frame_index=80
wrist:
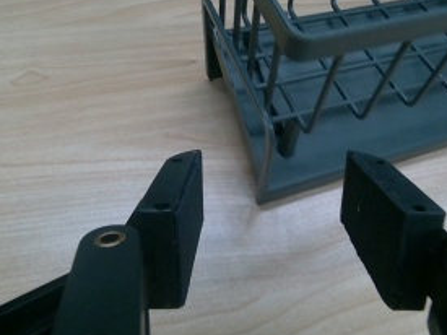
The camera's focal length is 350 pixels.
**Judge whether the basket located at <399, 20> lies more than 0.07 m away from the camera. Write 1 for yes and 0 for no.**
1

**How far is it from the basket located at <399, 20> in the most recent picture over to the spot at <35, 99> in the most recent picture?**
0.196 m

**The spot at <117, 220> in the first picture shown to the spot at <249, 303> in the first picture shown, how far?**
0.074 m

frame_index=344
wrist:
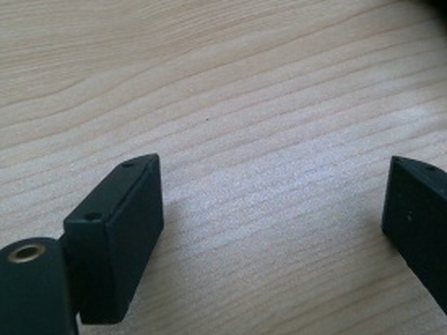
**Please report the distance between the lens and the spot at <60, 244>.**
0.064 m

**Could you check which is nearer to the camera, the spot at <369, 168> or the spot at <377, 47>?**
The spot at <369, 168>

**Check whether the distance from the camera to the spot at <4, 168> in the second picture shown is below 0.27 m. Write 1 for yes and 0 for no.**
1

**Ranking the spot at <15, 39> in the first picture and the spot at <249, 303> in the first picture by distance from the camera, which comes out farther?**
The spot at <15, 39> in the first picture

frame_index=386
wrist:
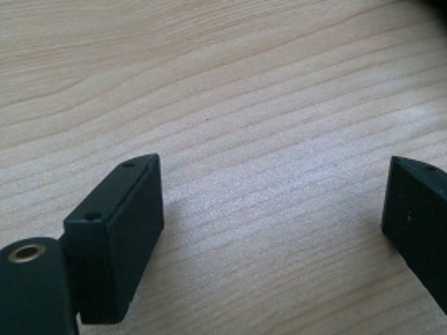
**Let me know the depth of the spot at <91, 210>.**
0.067 m

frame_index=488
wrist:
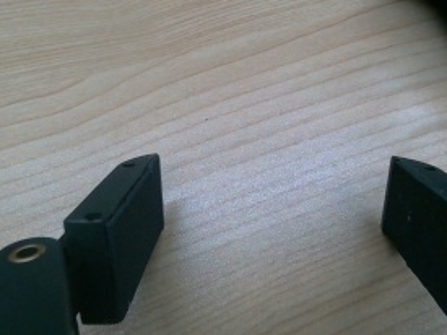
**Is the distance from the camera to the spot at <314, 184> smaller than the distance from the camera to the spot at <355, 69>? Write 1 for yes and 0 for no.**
1

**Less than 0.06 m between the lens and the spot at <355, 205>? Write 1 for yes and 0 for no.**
0

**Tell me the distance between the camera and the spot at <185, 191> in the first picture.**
0.084 m

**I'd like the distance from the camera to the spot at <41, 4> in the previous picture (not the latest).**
0.158 m

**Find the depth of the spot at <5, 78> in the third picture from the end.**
0.138 m

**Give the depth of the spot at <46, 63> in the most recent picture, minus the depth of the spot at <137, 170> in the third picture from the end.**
0.057 m

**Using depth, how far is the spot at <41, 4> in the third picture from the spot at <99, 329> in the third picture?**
0.139 m

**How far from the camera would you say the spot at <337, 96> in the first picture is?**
0.194 m

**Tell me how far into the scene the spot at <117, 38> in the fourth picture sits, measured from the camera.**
0.147 m

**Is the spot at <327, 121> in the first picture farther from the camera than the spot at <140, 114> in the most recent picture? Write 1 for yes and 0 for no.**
1

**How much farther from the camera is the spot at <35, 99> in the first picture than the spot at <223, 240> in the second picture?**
0.105 m

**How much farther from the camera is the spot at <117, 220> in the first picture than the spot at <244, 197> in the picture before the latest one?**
0.062 m

